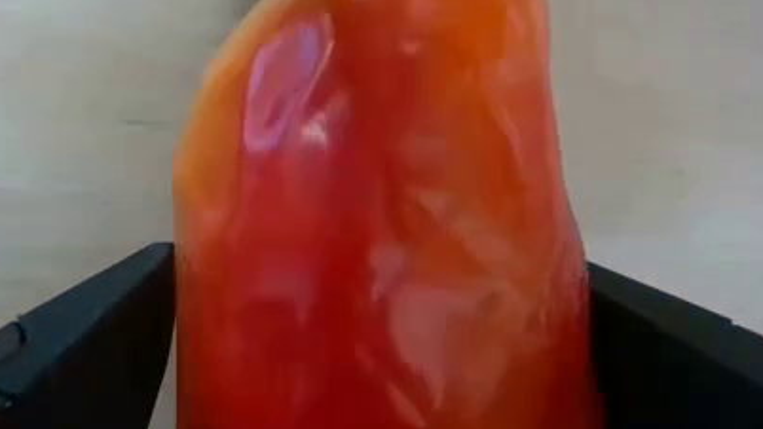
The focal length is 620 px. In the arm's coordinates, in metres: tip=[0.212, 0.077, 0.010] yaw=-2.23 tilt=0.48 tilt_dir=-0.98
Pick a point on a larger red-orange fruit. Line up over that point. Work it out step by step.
Larger red-orange fruit: pixel (380, 158)
Spot straight below the gripper: (356, 270)
Error right in the picture ≈ -0.007 m (as if seen from straight overhead; perspective puts the point's pixel right of the landing spot)
Error up in the picture ≈ 0.016 m
Picture right, in the arm's axes = (cos(yaw), sin(yaw)) = (cos(-2.23), sin(-2.23)) = (-0.612, -0.790)
Picture up, in the arm's axes = (-sin(yaw), cos(yaw)) = (0.790, -0.612)
Move = error right × picture right + error up × picture up = -0.007 × (-0.612, -0.790) + 0.016 × (0.790, -0.612) = (0.017, -0.004) m
New position = tip + move = (0.212, 0.077) + (0.017, -0.004) = (0.229, 0.073) m
Distance to move = √(0.017² + (-0.004)²) = 0.017 m
Lined up to begin with (within 0.02 m)? 0.017 < 0.02, so yes
